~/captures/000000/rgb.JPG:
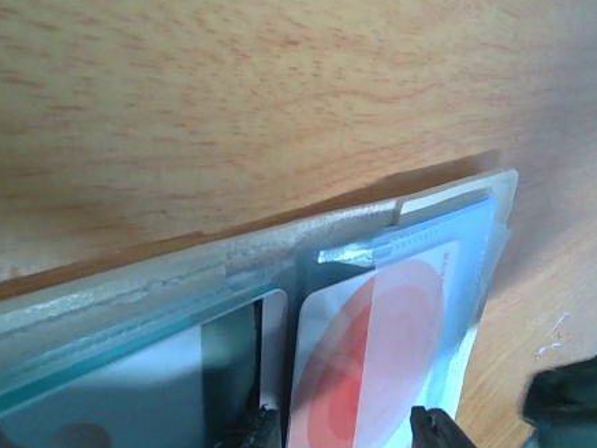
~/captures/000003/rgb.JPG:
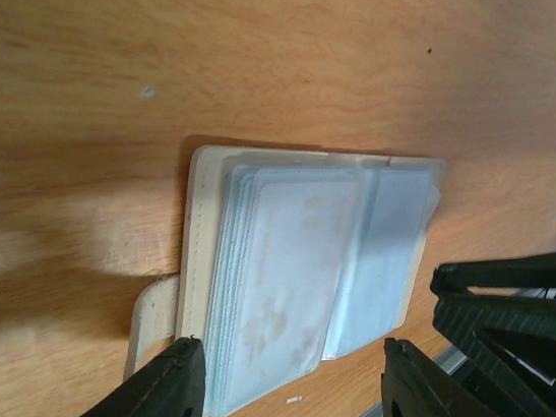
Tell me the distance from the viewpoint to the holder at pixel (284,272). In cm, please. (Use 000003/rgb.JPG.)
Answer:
14.6 cm
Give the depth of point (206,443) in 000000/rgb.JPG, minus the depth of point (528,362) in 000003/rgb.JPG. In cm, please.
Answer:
-7.7 cm
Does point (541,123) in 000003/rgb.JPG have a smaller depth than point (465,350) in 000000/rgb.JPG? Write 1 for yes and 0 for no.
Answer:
0
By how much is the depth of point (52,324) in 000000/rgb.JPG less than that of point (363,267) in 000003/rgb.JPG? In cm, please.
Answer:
12.3 cm
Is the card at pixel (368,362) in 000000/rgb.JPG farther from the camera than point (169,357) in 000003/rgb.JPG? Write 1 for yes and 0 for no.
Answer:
1
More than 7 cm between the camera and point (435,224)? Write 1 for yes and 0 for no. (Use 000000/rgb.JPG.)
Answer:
1
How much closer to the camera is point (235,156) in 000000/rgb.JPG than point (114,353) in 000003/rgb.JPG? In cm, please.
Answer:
3.7 cm
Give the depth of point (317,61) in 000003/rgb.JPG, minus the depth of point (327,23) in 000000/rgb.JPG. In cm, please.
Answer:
5.0 cm
